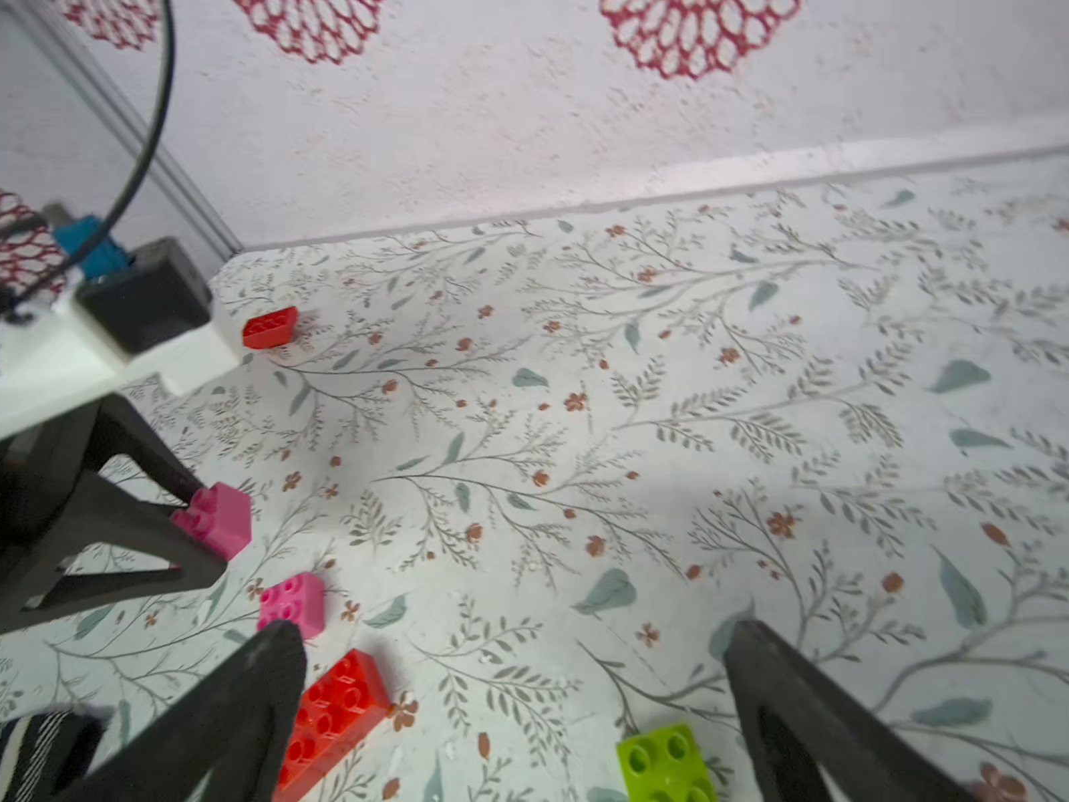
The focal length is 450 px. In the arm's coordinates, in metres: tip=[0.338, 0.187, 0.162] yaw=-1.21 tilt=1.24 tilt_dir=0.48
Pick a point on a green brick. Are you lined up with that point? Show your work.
Green brick: pixel (665, 763)
Spot straight below the gripper: (619, 746)
Gap right in the image ≈ 0.017 m
Gap up in the image ≈ -0.005 m
Image right, in the arm's axes = (cos(yaw), sin(yaw)) = (cos(-1.21), sin(-1.21)) = (0.353, -0.936)
Image up, in the arm's axes = (-sin(yaw), cos(yaw)) = (0.936, 0.353)
Move = gap right * image right + gap up * image up = 0.017 * (0.353, -0.936) + (-0.005) * (0.936, 0.353) = (0.001, -0.018) m
Target = tip + move = (0.338, 0.187) + (0.001, -0.018) = (0.339, 0.169) m
Distance to move = sqrt(0.001^2 + (-0.018)^2) = 0.018 m
Lined up (within 0.02 m)? 0.018 < 0.02, so yes
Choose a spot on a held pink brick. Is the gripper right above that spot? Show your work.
Held pink brick: pixel (218, 516)
Spot straight below the gripper: (619, 746)
Gap right in the image ≈ -0.169 m
Gap up in the image ≈ 0.080 m
Image right, in the arm's axes = (cos(yaw), sin(yaw)) = (cos(-1.21), sin(-1.21)) = (0.353, -0.936)
Image up, in the arm's axes = (-sin(yaw), cos(yaw)) = (0.936, 0.353)
Move = gap right * image right + gap up * image up = -0.169 * (0.353, -0.936) + 0.080 * (0.936, 0.353) = (0.015, 0.186) m
Target = tip + move = (0.338, 0.187) + (0.015, 0.186) = (0.353, 0.373) m
Distance to move = sqrt(0.015^2 + 0.186^2) = 0.187 m
Lined up (within 0.02 m)? 0.187 >= 0.02, so no
